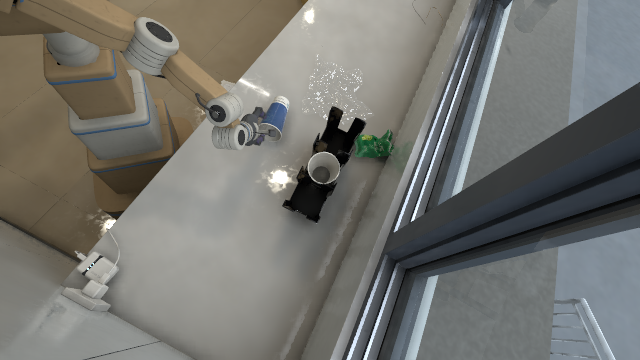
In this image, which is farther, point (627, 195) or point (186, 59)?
point (186, 59)

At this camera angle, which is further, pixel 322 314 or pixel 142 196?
pixel 142 196

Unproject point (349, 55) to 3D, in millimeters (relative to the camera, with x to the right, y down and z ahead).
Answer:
(132, -558, 1353)

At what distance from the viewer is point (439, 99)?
91.9 cm

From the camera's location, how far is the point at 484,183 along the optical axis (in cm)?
39.9

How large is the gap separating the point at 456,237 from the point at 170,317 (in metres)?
0.758

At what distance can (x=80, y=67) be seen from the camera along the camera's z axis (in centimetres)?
92.4

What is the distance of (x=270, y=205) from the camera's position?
39.10 inches

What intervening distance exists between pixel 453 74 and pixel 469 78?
0.049 m

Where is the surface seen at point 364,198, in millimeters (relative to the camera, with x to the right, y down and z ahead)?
(158, 66, 1072)

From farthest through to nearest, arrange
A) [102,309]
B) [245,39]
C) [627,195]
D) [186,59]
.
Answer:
[245,39]
[102,309]
[186,59]
[627,195]

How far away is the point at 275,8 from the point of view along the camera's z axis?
100.31 inches

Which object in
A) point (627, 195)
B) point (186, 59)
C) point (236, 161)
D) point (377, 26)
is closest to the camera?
point (627, 195)

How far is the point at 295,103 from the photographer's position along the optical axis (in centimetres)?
118.4

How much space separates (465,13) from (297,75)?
68.5 cm

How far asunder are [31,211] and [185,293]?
4.395 ft

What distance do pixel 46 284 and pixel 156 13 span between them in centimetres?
223.2

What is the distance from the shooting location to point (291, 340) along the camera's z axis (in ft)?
2.768

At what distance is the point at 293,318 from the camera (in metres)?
0.868

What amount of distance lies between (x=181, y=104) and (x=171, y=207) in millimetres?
1298

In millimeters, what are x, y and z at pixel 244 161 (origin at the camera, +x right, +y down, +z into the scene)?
(-260, -64, 1039)

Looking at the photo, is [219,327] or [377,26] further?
[377,26]

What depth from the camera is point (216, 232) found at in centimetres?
92.4
